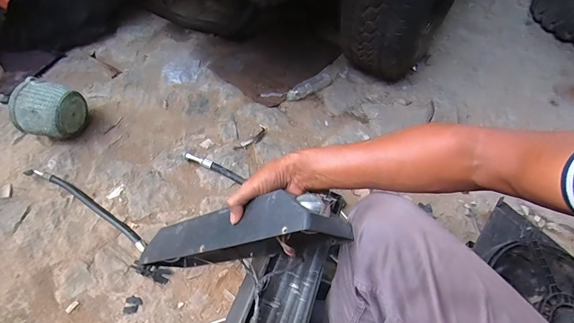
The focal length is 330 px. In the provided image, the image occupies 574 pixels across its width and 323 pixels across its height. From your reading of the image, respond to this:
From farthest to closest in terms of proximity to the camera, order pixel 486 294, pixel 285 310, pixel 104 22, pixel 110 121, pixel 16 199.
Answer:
pixel 104 22 → pixel 110 121 → pixel 16 199 → pixel 285 310 → pixel 486 294

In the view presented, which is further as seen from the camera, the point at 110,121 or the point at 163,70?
the point at 163,70

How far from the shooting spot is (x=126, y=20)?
1475mm

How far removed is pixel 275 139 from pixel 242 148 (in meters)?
0.127

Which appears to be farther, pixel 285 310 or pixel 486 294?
pixel 285 310

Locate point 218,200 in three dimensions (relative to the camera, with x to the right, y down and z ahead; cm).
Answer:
(-19.9, 11.5, 95.7)

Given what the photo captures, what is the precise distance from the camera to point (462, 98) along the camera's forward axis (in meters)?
1.297

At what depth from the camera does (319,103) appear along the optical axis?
49.53 inches

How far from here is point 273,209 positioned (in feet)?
1.364

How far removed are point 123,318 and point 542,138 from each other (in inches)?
33.69

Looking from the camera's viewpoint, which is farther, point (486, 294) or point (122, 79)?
point (122, 79)

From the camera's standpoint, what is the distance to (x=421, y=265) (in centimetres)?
37.6

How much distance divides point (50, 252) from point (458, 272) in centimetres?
92.9

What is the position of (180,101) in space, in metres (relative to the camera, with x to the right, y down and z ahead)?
(-0.390, -0.221, 1.201)

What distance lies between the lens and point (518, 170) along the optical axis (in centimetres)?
32.8

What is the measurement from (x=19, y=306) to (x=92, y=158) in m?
0.434

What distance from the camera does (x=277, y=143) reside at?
113.4cm

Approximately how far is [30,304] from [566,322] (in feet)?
3.828

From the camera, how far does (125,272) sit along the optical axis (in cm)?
81.7

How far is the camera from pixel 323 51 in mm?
1425

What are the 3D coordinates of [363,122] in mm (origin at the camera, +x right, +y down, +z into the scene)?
(287, -144, 1223)

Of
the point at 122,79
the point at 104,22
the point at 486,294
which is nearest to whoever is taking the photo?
the point at 486,294

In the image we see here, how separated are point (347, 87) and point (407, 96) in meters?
0.240
